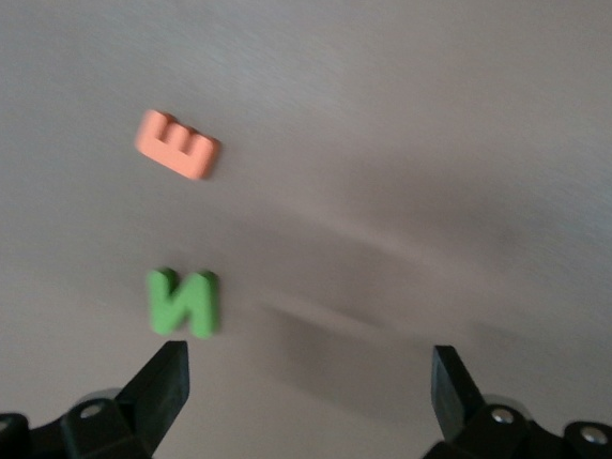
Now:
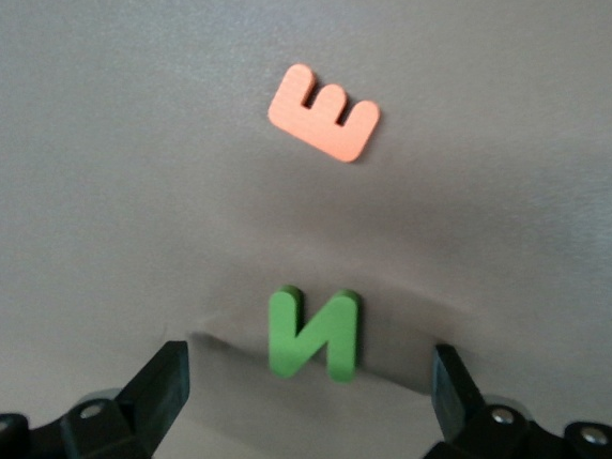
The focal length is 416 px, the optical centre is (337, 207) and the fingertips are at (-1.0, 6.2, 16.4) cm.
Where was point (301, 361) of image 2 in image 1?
[175, 322]
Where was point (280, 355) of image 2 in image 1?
[159, 318]
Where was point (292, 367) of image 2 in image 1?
[169, 327]
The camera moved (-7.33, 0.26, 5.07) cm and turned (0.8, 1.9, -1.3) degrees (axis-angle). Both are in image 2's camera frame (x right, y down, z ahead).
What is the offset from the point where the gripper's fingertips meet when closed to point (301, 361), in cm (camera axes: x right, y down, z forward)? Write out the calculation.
Same point in image 1: (175, 322)
Lens distortion: small
Corrected for the turn = (175, 322) rotated by (-0.8, -1.9, 1.3) degrees = (156, 326)
Disparity in x = 156 - 301 = -145 px
Pixels from centre = 156 - 337 = -181 px
Depth = (focal length * move right - pixels from centre * move ahead) / disparity = (416 * (-7.33) - (-181) * 5.07) / (-145) = (-3049.28 - (-917.67)) / (-145) = -2131.61 / (-145) = 14.7 cm
Right of the camera = (x - centre x) * depth / focal length = (301 - 337) * 14.7 / 416 = -1.3 cm
Down from the camera = (y - centre y) * depth / focal length = (361 - 207) * 14.7 / 416 = 5.4 cm
From the fingertips = (right, down, depth) - fingertips = (-1.3, 5.4, 14.7) - (-1.0, 6.2, 16.4) = (-0.3, -0.8, -1.7) cm
Between the fingers? yes
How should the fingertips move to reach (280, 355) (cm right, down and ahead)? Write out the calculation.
Same point in image 1: (159, 318)
Lens distortion: small
Corrected for the turn = (159, 318) rotated by (-0.8, -1.9, 1.3) degrees = (139, 322)
Disparity in x = 139 - 280 = -141 px
Pixels from centre = 139 - 337 = -198 px
Depth = (focal length * move right - pixels from centre * move ahead) / disparity = (416 * (-7.33) - (-198) * 5.07) / (-141) = (-3049.28 - (-1003.86)) / (-141) = -2045.42 / (-141) = 14.5 cm
Right of the camera = (x - centre x) * depth / focal length = (280 - 337) * 14.5 / 416 = -2.0 cm
Down from the camera = (y - centre y) * depth / focal length = (355 - 207) * 14.5 / 416 = 5.2 cm
From the fingertips = (right, down, depth) - fingertips = (-2.0, 5.2, 14.5) - (-1.0, 6.2, 16.4) = (-1.0, -1.0, -1.9) cm
Between the fingers? maybe
